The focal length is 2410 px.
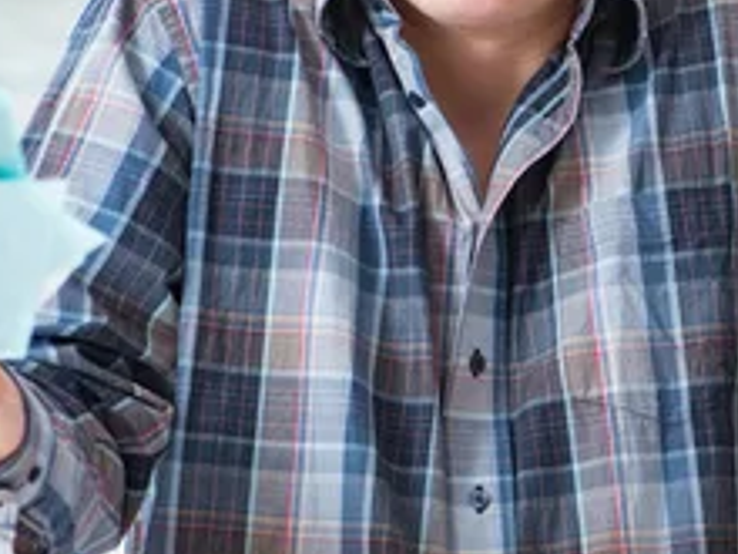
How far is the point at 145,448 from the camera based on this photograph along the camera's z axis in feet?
4.64

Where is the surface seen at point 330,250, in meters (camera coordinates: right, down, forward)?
(-0.02, -0.02, 1.45)

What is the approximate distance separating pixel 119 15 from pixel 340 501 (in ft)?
1.08

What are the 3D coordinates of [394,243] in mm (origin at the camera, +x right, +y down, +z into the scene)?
(15, -20, 1467)

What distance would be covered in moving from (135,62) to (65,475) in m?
0.30

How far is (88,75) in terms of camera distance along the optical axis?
1476mm

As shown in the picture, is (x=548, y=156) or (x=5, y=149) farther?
(x=548, y=156)

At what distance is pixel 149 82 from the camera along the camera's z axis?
1482 mm

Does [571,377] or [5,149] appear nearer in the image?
[5,149]

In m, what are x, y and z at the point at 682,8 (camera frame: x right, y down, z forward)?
(0.20, -0.17, 1.54)

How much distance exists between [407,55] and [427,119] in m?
0.04

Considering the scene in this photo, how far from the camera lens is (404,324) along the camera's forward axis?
4.75 feet

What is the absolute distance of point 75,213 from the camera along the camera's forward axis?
1.42 metres

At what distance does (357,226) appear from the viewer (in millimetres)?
1473

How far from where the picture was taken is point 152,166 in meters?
1.45

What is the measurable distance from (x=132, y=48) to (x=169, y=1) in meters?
0.04

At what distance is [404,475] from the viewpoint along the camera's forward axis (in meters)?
1.43

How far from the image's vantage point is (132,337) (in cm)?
143

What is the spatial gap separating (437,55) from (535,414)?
246mm

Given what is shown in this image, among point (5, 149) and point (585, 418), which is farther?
point (585, 418)

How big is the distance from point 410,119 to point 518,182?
0.26ft
